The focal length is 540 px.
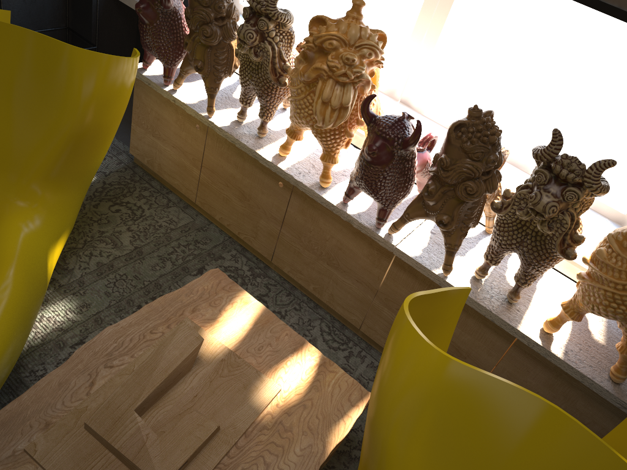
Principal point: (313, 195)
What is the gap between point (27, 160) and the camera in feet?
5.41

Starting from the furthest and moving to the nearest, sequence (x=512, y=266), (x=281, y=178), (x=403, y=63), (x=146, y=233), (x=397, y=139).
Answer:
1. (x=403, y=63)
2. (x=146, y=233)
3. (x=281, y=178)
4. (x=512, y=266)
5. (x=397, y=139)

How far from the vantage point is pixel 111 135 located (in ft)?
5.79

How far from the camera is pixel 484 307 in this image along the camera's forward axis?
165 cm

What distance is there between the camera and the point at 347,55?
1.55 m

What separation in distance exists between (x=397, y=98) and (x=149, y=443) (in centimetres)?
191

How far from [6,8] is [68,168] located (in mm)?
1504

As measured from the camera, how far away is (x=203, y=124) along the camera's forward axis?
218 centimetres

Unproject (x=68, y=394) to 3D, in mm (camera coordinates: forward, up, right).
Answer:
(1335, -490, -603)

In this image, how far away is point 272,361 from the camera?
156 cm

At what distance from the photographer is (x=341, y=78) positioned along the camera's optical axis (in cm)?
161

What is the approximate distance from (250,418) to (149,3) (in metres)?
1.49

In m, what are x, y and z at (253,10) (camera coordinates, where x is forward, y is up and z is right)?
(1.80, 0.62, -0.20)

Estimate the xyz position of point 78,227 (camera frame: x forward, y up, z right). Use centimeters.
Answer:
(219, -13, -95)

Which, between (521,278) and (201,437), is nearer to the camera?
(201,437)

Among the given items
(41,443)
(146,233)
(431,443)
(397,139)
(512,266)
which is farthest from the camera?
(146,233)

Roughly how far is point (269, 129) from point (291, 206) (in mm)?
338

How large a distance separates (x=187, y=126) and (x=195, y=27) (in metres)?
0.46

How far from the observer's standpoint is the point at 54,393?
133cm

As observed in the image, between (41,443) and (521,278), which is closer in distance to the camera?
(41,443)

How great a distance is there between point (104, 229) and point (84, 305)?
403 mm

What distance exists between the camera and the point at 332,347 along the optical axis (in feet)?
6.71

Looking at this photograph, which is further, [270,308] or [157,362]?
[270,308]
